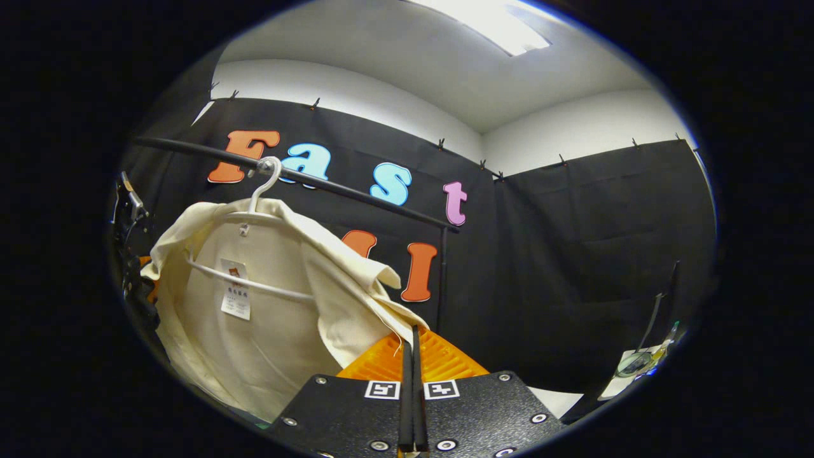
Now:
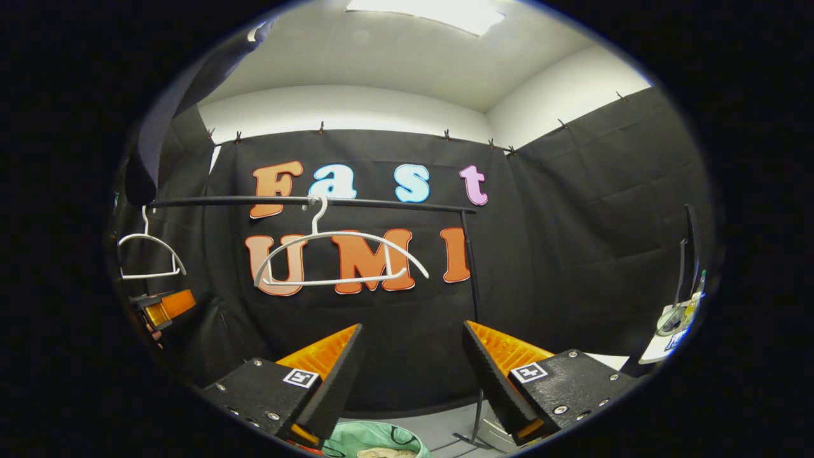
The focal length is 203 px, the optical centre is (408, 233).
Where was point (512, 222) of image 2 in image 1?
[483, 248]
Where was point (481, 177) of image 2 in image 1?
[464, 196]
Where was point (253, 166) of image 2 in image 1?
[232, 127]
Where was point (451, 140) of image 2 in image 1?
[443, 151]
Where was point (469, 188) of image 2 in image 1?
[449, 205]
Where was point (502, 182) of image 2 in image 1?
[483, 206]
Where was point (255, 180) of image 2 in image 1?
[227, 142]
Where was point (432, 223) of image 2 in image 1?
[402, 233]
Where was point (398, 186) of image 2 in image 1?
[375, 183]
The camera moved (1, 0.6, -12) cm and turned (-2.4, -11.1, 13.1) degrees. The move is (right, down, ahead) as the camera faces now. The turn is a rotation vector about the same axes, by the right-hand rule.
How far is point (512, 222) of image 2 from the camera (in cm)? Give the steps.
Same point in image 1: (483, 248)
Lens distortion: too large to triangulate
Estimated depth ≈ 126.9 cm
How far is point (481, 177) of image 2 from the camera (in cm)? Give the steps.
Same point in image 1: (464, 196)
Lens distortion: too large to triangulate
Estimated depth ≈ 125.8 cm
